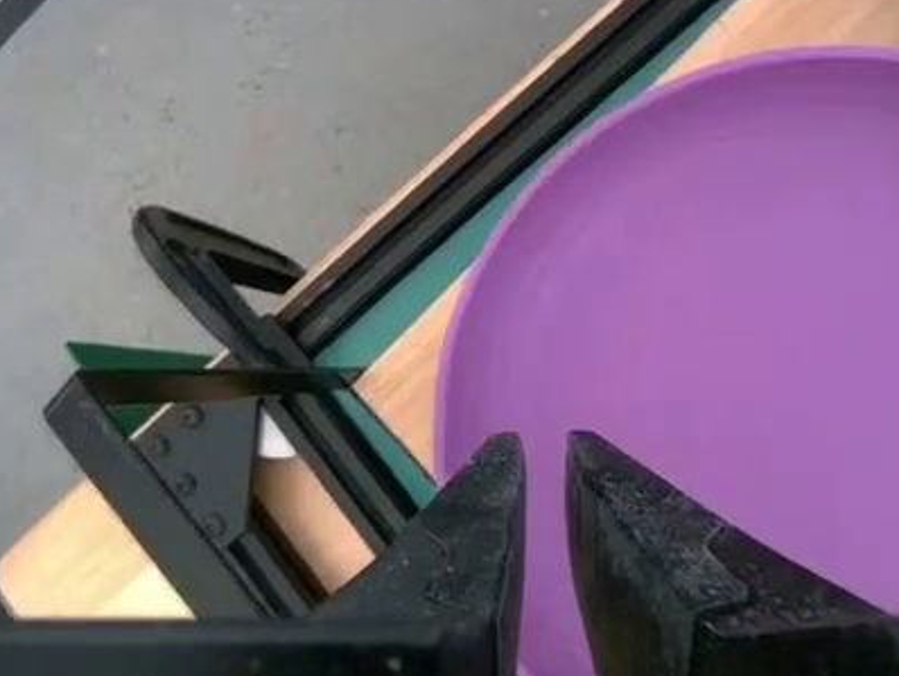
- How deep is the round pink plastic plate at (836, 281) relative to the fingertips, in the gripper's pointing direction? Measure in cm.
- 13.5 cm from the fingertips.
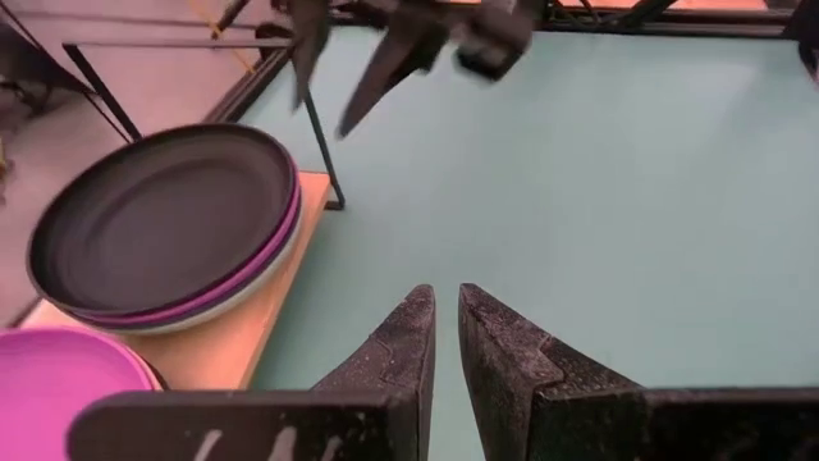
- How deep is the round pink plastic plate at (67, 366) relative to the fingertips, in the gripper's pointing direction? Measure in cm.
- 11.8 cm from the fingertips.
